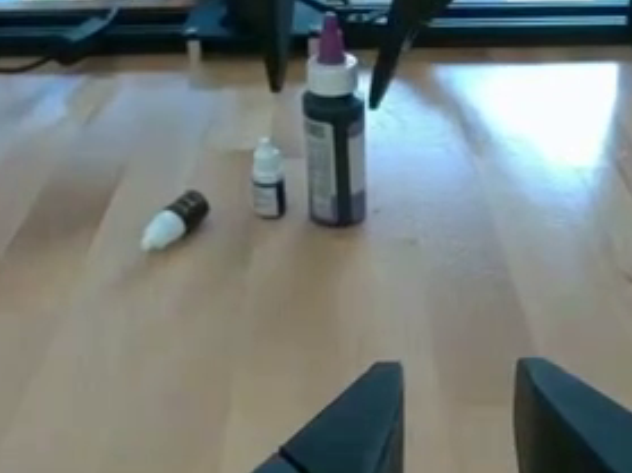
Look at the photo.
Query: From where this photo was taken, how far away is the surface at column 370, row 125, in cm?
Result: Roughly 54.4cm.
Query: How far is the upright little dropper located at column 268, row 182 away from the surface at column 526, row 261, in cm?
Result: Straight line: 15.4cm.
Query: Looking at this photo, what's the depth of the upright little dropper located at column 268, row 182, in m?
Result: Roughly 0.430m.
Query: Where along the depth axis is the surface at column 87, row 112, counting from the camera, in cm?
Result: The surface at column 87, row 112 sits about 58.2cm away.
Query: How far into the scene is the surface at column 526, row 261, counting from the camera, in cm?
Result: 39.9cm or so.
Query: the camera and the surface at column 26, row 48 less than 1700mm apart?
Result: yes
